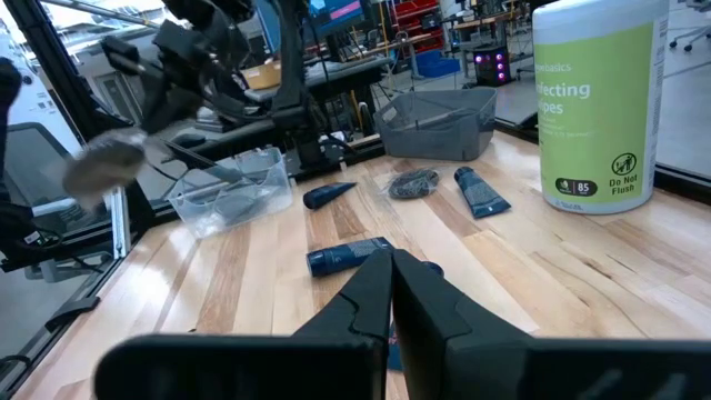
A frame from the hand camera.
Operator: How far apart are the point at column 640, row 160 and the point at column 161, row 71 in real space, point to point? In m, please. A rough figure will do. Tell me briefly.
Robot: About 0.55 m apart.
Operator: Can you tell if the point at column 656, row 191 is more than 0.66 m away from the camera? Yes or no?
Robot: No
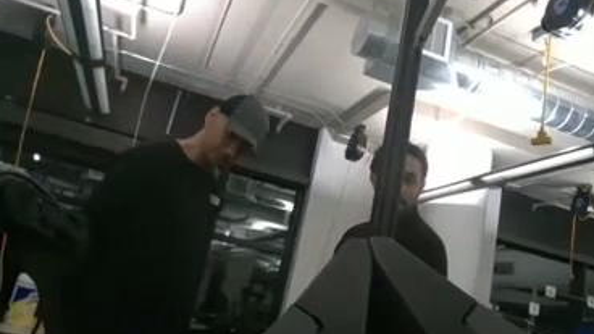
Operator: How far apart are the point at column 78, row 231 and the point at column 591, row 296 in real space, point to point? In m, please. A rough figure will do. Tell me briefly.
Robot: About 5.35 m apart.
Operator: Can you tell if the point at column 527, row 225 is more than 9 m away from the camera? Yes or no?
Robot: No
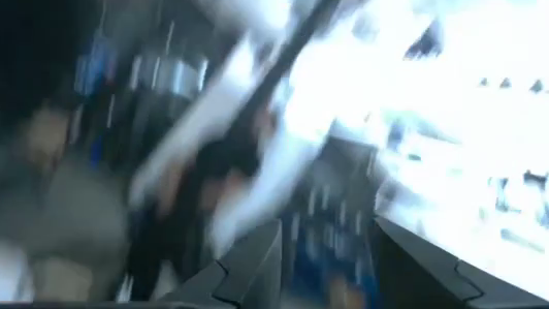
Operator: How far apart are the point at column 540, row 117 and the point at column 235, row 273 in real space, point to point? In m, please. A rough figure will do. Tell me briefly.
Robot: About 1.96 m apart.
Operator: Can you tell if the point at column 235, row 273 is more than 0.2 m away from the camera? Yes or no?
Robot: No
